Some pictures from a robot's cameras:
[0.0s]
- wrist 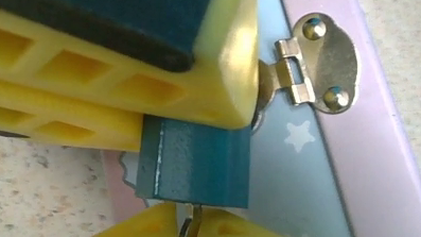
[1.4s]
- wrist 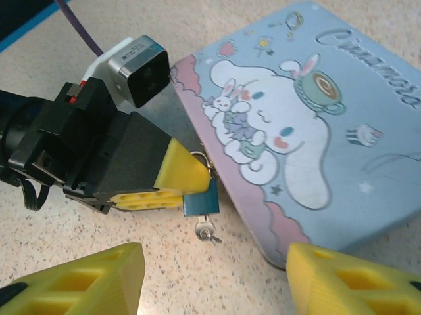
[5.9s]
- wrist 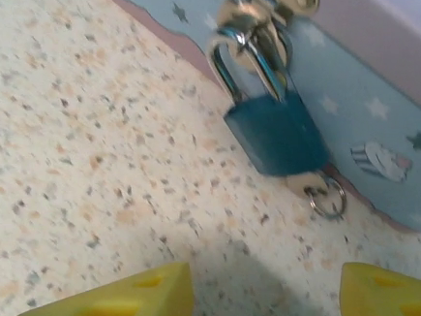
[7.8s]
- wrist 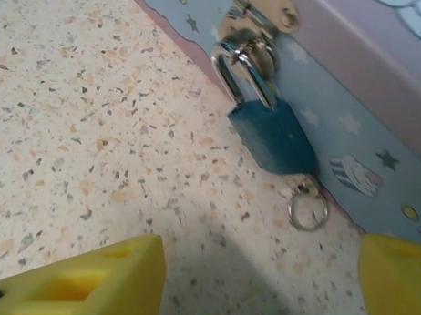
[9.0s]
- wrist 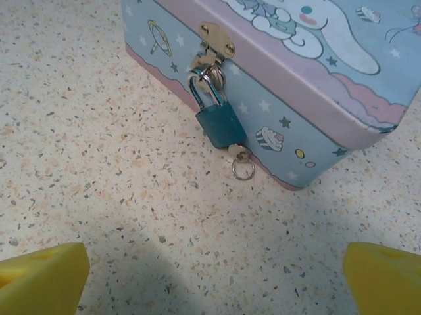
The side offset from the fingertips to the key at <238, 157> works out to 0.6 inches right.
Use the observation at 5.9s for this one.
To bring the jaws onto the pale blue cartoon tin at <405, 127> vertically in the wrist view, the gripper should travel 1.3 inches up.
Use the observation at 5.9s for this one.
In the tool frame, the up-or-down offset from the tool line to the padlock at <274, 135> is 1.0 inches up.
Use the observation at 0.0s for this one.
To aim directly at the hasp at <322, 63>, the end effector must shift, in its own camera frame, up.
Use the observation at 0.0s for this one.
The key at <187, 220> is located 0.4 inches from the end effector's fingertips.
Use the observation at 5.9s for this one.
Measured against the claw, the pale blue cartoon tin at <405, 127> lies right.
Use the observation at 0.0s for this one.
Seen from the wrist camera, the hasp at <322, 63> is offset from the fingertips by 1.2 inches right.
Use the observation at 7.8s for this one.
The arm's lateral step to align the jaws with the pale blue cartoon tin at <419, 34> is 1.3 inches right.
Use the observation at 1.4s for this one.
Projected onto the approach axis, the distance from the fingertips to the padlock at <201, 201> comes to 3.0 inches.
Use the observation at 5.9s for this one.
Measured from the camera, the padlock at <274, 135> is 4.3 inches away.
